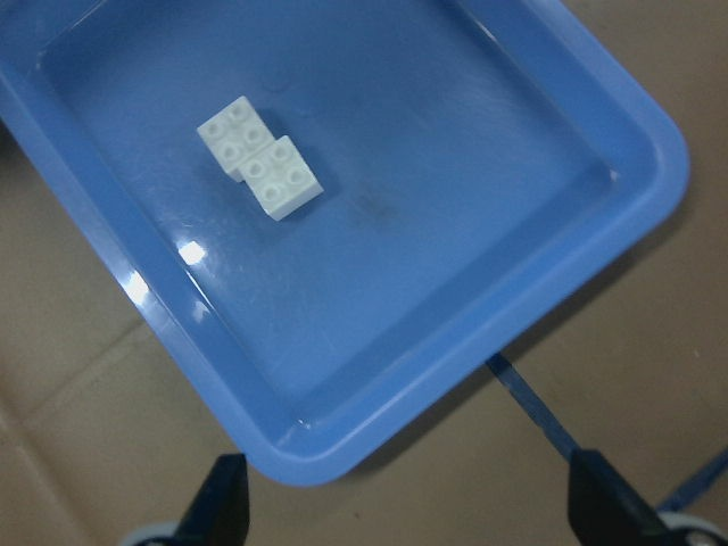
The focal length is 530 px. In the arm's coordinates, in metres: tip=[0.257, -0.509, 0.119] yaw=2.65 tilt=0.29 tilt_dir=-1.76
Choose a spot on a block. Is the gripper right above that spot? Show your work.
Block: pixel (236, 133)
Going straight down, the gripper lands at: (410, 425)
Error right in the picture: about -0.089 m
Error up in the picture: about 0.154 m
Picture right, in the arm's axes = (cos(yaw), sin(yaw)) = (cos(2.65), sin(2.65)) = (-0.882, 0.472)
Picture up, in the arm's axes = (-sin(yaw), cos(yaw)) = (-0.472, -0.882)
Move = error right * picture right + error up * picture up = -0.089 * (-0.882, 0.472) + 0.154 * (-0.472, -0.882) = (0.006, -0.178) m
New position = tip + move = (0.257, -0.509) + (0.006, -0.178) = (0.263, -0.687) m
Length of the move = sqrt(0.006^2 + (-0.178)^2) = 0.178 m
Lined up (within 0.02 m)? 0.178 >= 0.02, so no
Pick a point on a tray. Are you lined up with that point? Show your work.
Tray: pixel (489, 158)
Going straight down, the gripper lands at: (410, 425)
Error right in the picture: about 0.048 m
Error up in the picture: about 0.139 m
Picture right, in the arm's axes = (cos(yaw), sin(yaw)) = (cos(2.65), sin(2.65)) = (-0.882, 0.472)
Picture up, in the arm's axes = (-sin(yaw), cos(yaw)) = (-0.472, -0.882)
Move = error right * picture right + error up * picture up = 0.048 * (-0.882, 0.472) + 0.139 * (-0.472, -0.882) = (-0.108, -0.100) m
New position = tip + move = (0.257, -0.509) + (-0.108, -0.100) = (0.149, -0.609) m
Length of the move = sqrt((-0.108)^2 + (-0.100)^2) = 0.147 m
Lined up (within 0.02 m)? 0.147 >= 0.02, so no
